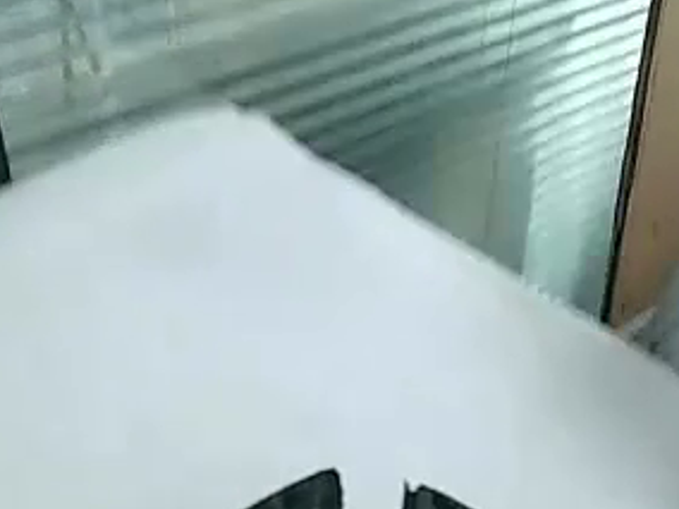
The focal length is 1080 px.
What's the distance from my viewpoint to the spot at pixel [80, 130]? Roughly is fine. Its depth is about 75cm.
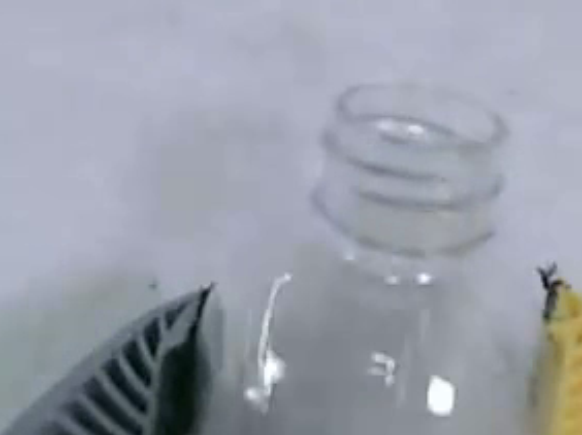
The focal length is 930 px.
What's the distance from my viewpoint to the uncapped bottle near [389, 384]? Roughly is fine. Its depth is about 13cm.
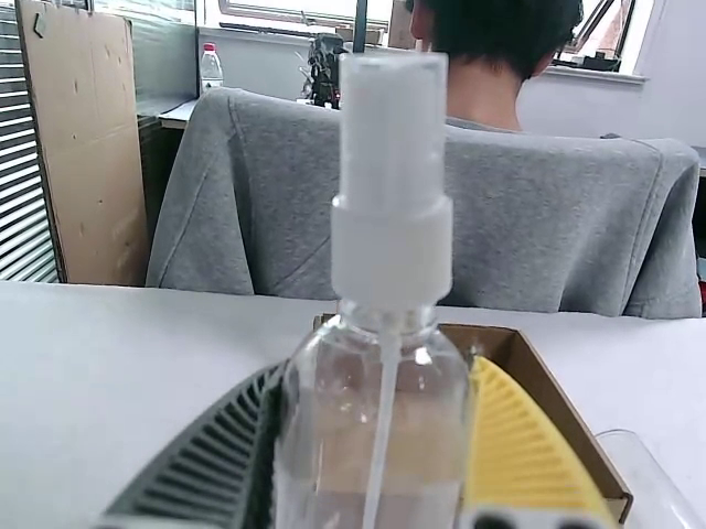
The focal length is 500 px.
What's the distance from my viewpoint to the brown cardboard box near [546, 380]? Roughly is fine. Its depth is about 37cm.
